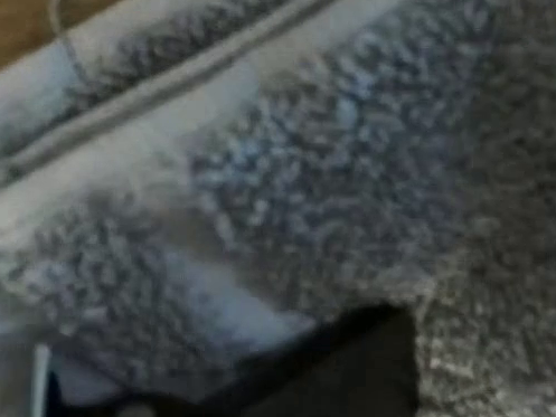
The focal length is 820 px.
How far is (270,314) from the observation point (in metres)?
0.131

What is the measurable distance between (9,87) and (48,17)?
1.1 centimetres

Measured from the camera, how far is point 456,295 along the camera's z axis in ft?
0.430

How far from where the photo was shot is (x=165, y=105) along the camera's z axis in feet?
0.378

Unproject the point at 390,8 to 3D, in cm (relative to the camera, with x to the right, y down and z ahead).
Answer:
(1.5, -2.7, 10.9)

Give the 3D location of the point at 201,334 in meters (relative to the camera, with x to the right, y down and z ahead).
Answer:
(-0.011, 0.019, 0.132)

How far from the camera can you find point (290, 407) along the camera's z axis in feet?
0.339

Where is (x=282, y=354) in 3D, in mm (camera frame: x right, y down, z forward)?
(1, 20, 114)

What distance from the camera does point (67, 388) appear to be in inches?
4.34

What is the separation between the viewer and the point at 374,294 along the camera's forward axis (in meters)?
0.132

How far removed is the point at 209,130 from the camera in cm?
11.5

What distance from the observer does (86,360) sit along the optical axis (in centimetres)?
12.9

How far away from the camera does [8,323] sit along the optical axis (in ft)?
0.418
